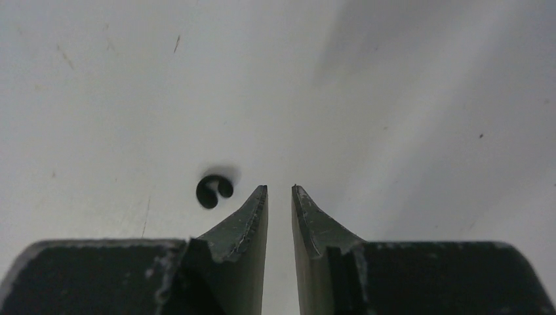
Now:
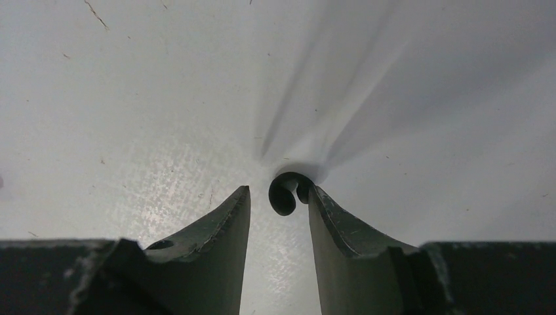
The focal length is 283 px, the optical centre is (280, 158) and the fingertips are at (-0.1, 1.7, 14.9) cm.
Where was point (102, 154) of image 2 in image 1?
[54, 169]
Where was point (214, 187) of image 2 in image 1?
[151, 193]
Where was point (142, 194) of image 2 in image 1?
[89, 204]
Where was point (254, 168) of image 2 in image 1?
[184, 174]
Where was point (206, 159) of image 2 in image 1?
[143, 169]
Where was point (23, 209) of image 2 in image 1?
out of view
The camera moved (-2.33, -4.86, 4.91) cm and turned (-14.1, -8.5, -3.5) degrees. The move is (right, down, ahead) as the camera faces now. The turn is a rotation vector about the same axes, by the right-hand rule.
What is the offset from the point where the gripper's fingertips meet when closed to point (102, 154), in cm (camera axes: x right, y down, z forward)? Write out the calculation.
Match in image 1: (54, 169)
Lens distortion: small
Without the rotation = (54, 169) rotated by (14.1, 8.5, 3.5) degrees = (113, 89)
Disparity in y = 89 − 154 = -65 px
Pixels from centre = 89 − 158 = -69 px
Depth = (focal length × move down − pixels from centre × move ahead) ÷ disparity = (283 × (-4.86) − (-69) × 4.91) ÷ (-65) = (-1375.38 − (-338.79)) ÷ (-65) = -1036.59 ÷ (-65) = 15.9 cm
Right of the camera = (x − centre x) × depth ÷ focal length = (102 − 280) × 15.9 ÷ 283 = -10.0 cm
Down from the camera = (y − centre y) × depth ÷ focal length = (154 − 158) × 15.9 ÷ 283 = -0.2 cm
Offset = (right, down, depth) − fingertips = (-10.0, -0.2, 15.9) − (-0.1, 1.7, 14.9) = (-9.9, -1.9, 1.0) cm
Would closing now pinch that exact spot? no
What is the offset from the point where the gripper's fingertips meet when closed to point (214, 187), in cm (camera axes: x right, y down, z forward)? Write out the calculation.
Match in image 1: (151, 193)
Lens distortion: small
Without the rotation = (151, 193) rotated by (14.1, 8.5, 3.5) degrees = (199, 117)
Disparity in y = 117 − 187 = -70 px
Pixels from centre = 117 − 158 = -41 px
Depth = (focal length × move down − pixels from centre × move ahead) ÷ disparity = (283 × (-4.86) − (-41) × 4.91) ÷ (-70) = (-1375.38 − (-201.31)) ÷ (-70) = -1174.07 ÷ (-70) = 16.8 cm
Right of the camera = (x − centre x) × depth ÷ focal length = (214 − 280) × 16.8 ÷ 283 = -3.9 cm
Down from the camera = (y − centre y) × depth ÷ focal length = (187 − 158) × 16.8 ÷ 283 = 1.7 cm
Offset = (right, down, depth) − fingertips = (-3.9, 1.7, 16.8) − (-0.1, 1.7, 14.9) = (-3.8, 0.0, 1.9) cm
Would closing now pinch that exact spot? maybe
